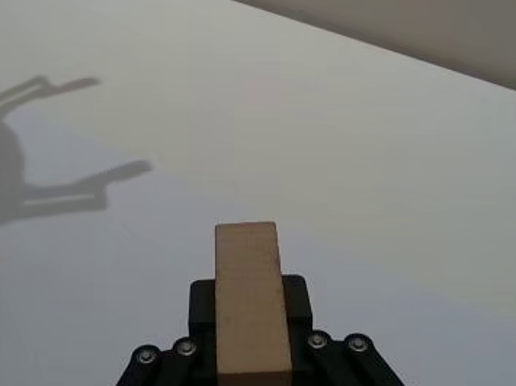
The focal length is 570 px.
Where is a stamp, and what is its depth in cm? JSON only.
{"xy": [249, 301], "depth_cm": 14.7}
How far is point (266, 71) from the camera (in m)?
0.374
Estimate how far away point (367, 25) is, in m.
0.402
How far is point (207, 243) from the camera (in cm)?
26.4
